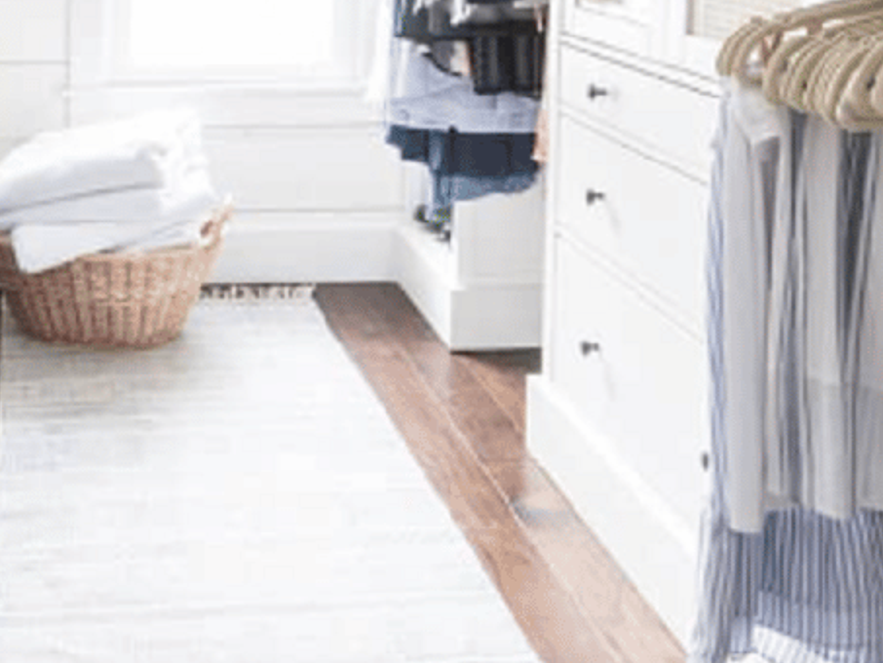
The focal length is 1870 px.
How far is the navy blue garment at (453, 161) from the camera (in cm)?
399.6
